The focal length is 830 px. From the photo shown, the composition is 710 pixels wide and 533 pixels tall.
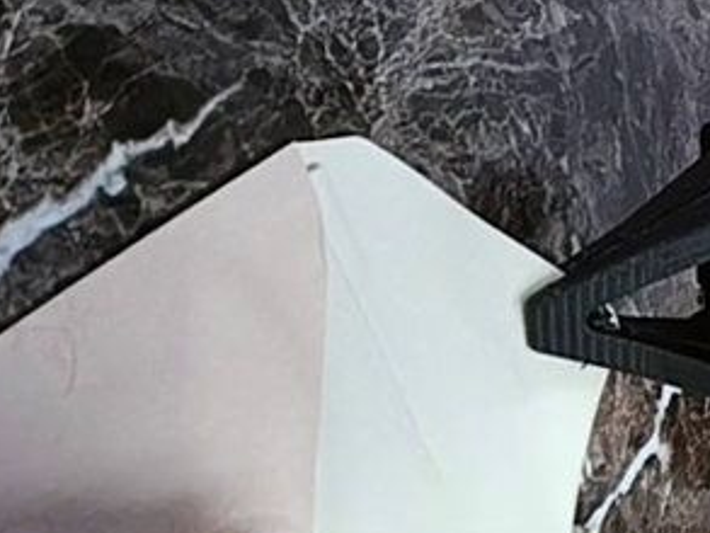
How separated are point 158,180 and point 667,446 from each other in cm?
20.9

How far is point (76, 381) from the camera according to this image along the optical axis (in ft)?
0.43

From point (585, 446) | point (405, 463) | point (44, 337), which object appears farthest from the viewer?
point (585, 446)

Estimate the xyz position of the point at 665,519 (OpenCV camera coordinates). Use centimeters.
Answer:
(11.1, 8.8, 27.2)

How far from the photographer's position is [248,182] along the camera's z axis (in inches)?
6.41

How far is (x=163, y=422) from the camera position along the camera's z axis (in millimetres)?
143

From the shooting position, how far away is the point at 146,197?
14.7 cm

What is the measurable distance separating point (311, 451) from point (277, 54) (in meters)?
0.08

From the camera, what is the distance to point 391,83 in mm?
197

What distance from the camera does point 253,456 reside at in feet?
0.51

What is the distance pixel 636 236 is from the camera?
0.664ft

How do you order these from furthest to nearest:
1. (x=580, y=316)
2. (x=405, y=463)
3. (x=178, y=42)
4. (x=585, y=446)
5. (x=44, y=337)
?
(x=585, y=446)
(x=580, y=316)
(x=405, y=463)
(x=178, y=42)
(x=44, y=337)

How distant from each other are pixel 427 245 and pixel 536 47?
8.8cm

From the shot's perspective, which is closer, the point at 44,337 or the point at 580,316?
the point at 44,337

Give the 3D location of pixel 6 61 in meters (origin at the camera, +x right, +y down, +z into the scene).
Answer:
(-0.059, -0.035, 0.130)

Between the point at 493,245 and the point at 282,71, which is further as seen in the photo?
the point at 493,245

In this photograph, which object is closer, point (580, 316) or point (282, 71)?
point (282, 71)

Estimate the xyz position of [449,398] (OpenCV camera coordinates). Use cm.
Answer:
(2.3, 3.1, 19.5)

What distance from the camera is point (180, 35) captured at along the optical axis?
156 millimetres

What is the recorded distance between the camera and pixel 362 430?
0.573ft

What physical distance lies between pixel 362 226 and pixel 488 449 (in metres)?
0.07

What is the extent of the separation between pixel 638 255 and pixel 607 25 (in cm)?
12.2

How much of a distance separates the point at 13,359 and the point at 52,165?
0.03 m
